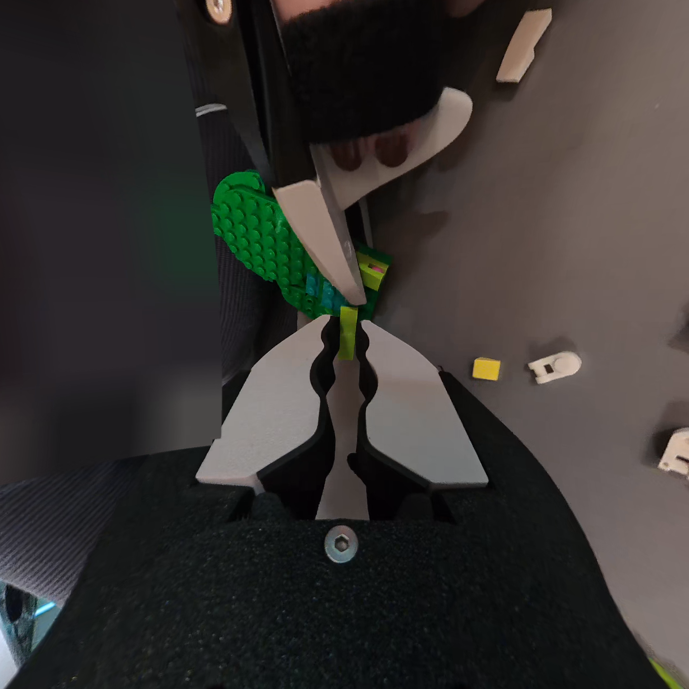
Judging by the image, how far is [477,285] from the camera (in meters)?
0.119

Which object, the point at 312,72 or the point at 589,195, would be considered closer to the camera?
the point at 312,72

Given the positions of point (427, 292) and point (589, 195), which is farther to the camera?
point (427, 292)

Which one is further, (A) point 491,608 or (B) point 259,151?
(B) point 259,151

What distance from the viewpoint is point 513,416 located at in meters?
0.116

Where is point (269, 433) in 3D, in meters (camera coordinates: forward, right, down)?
(0.073, -0.019, 0.022)

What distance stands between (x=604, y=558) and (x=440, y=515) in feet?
0.291

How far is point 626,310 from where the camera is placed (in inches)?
3.41

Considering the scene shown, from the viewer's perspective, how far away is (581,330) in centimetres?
9.5

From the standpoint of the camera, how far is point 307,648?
39 mm

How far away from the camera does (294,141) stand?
0.076 meters

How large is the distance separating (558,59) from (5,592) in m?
4.647

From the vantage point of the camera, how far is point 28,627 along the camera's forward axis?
2822 millimetres

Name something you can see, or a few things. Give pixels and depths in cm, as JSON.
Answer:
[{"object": "yellow brick", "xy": [486, 368], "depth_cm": 11.6}, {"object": "green plate", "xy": [253, 231], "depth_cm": 13.3}]

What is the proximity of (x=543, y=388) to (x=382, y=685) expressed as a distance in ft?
0.333

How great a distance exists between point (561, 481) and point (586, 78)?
5.15 inches

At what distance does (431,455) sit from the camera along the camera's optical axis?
0.068 meters

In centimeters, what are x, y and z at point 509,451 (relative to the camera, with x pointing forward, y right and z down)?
(7.0, 4.0, 2.6)
